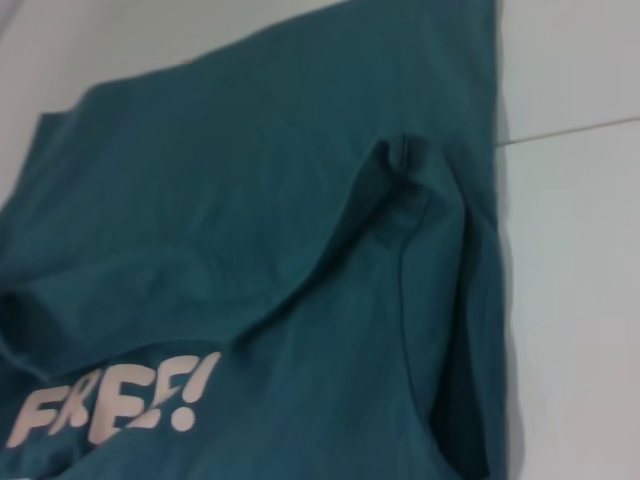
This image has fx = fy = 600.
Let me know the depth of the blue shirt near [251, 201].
447 millimeters
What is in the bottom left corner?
Teal fabric with pale printed lettering
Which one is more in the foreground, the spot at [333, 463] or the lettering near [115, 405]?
the spot at [333, 463]
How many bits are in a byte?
Eight
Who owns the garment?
I can't tell who owns it from the photo.
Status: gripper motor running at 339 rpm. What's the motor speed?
339 rpm
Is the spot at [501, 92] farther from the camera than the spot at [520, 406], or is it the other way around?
the spot at [501, 92]
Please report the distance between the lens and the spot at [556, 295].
297 millimeters
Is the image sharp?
No, it's a bit blurry
